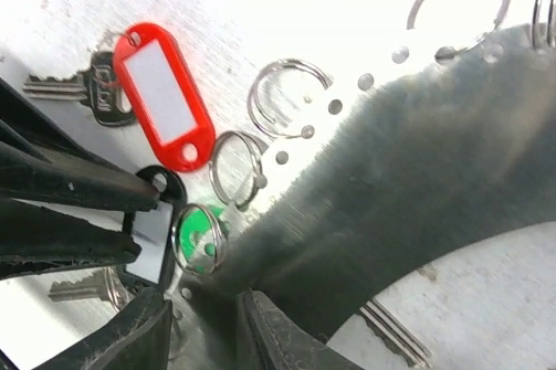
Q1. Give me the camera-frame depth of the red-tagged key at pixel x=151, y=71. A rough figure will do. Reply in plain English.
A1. Looking through the camera, the red-tagged key at pixel x=151, y=71 is about 0.15 meters away.

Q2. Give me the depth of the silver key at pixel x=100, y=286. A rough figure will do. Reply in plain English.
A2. Looking through the camera, the silver key at pixel x=100, y=286 is about 0.19 meters away.

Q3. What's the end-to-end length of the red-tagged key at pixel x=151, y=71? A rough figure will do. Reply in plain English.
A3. The physical length of the red-tagged key at pixel x=151, y=71 comes to roughly 0.05 meters.

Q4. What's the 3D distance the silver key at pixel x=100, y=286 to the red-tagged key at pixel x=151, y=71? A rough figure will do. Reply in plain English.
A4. The distance of the silver key at pixel x=100, y=286 from the red-tagged key at pixel x=151, y=71 is about 0.08 meters.

